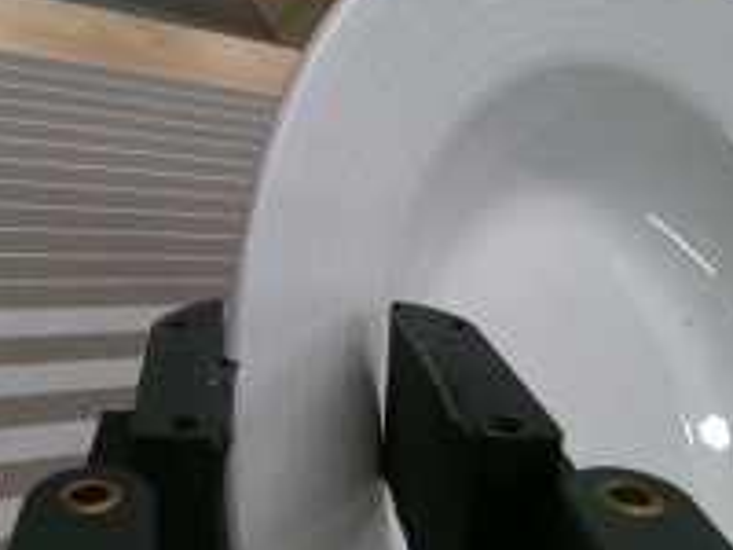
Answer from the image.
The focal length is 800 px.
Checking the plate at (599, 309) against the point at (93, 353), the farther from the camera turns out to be the point at (93, 353).
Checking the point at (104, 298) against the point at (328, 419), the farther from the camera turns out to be the point at (104, 298).
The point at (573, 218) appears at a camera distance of 6.9 inches.
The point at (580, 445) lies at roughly 6.9 inches from the camera.
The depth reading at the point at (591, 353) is 7.0 inches.
